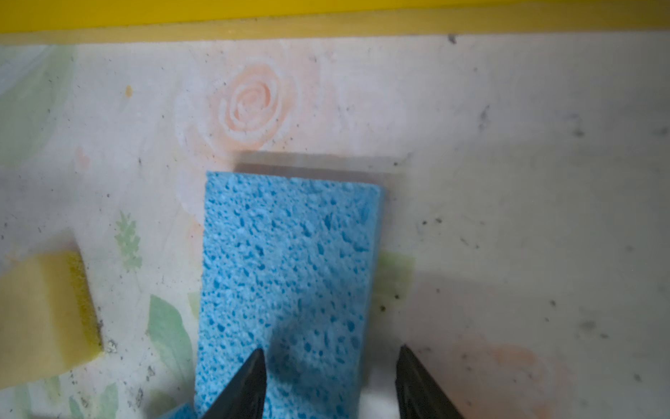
> Taking depth into account, what's the distance between the spot at pixel (401, 266) and the spot at pixel (600, 51)?
(a) 13 cm
(b) 9 cm
(c) 6 cm
(b) 9 cm
> Taking depth into account, what's the distance between the spot at pixel (539, 51) and the spot at pixel (202, 304)?
(a) 64 cm
(b) 32 cm
(c) 129 cm
(d) 16 cm
(d) 16 cm
> Taking depth into account, what's the distance between the spot at pixel (210, 323) and the spot at pixel (334, 104)?
(a) 35 cm
(b) 11 cm
(c) 6 cm
(d) 19 cm
(b) 11 cm
> Looking at this photo, is the spot at pixel (210, 323) farther from the camera than the spot at pixel (600, 51)?
(a) No
(b) Yes
(b) Yes
